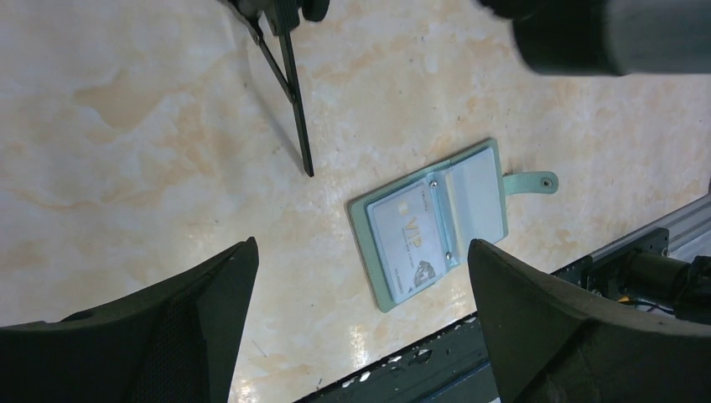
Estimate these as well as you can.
Is the card holder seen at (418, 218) less than 120 millimetres from the gripper's fingertips?
no
